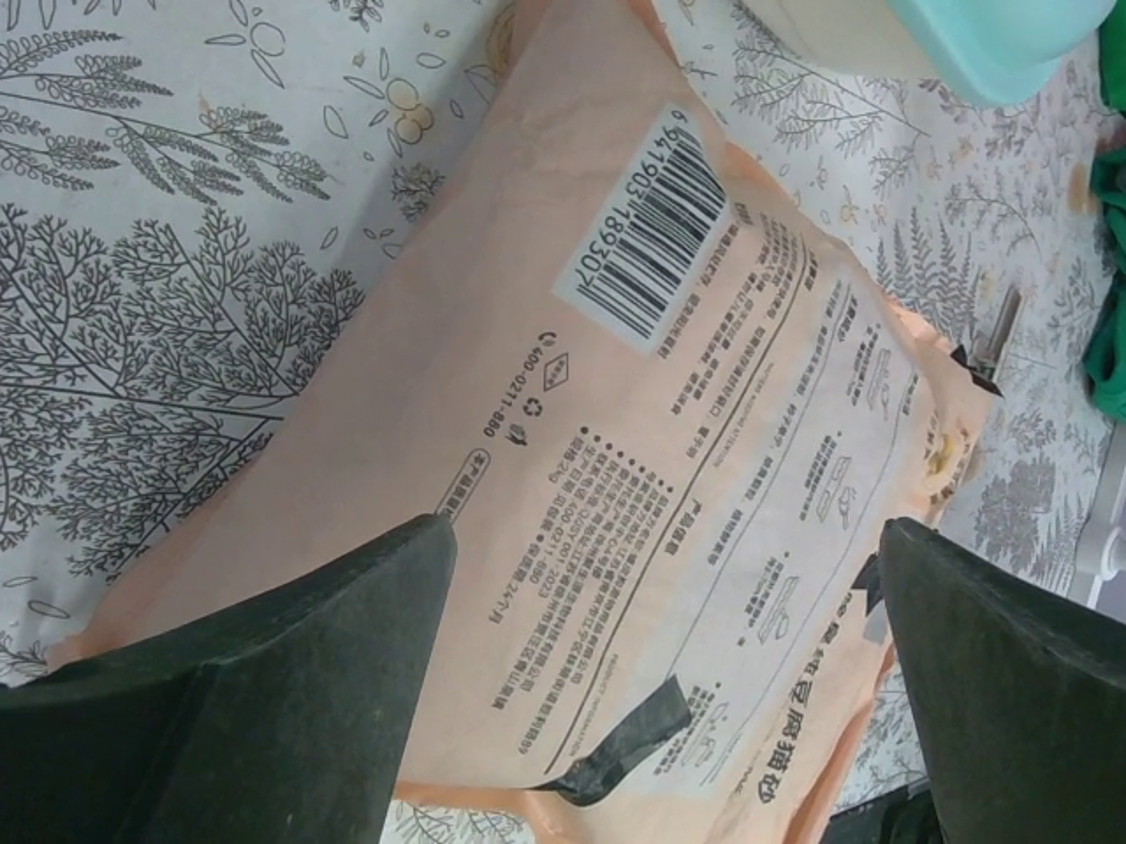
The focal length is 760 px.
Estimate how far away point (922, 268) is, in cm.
44.3
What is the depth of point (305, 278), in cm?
21.1
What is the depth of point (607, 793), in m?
0.22
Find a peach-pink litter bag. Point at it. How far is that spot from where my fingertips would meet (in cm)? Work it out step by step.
Where the fingertips would meet: at (666, 525), depth: about 14.9 cm
Peach-pink litter bag: at (628, 378), depth: about 20.5 cm
Forward = object depth - fingertip depth = 20.5 - 14.9 = 5.6 cm
Right of the fingertips: about -1.1 cm
Down from the fingertips: about -3.3 cm
Straight-line distance = sqrt(forward^2 + right^2 + down^2) = sqrt(5.6^2 + (-1.1)^2 + (-3.3)^2) = 6.6 cm
